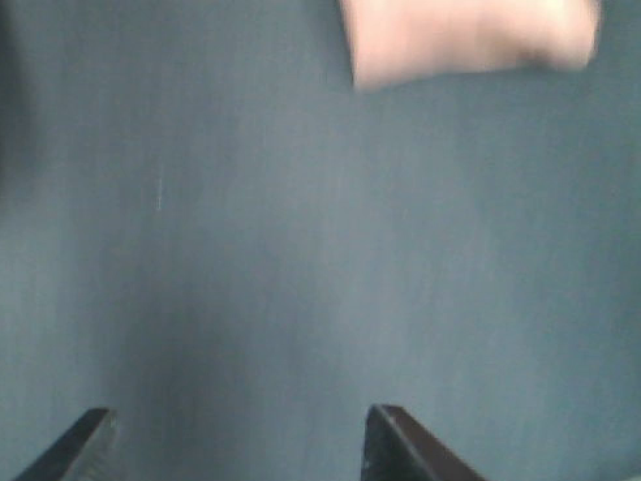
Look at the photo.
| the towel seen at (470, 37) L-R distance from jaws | 17 cm to the right. |
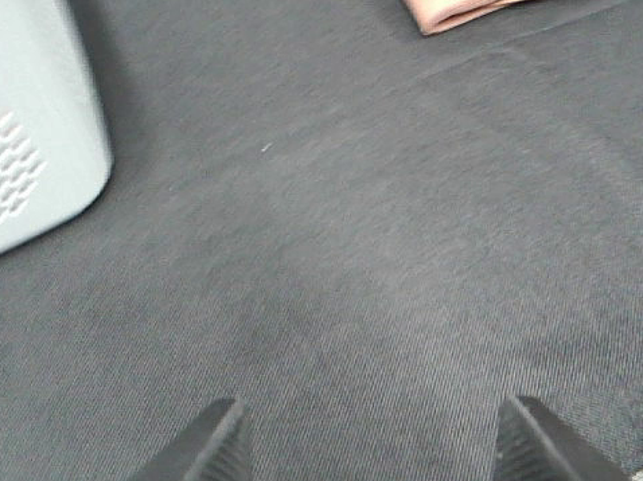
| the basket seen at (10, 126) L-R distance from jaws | 18 cm to the left. |
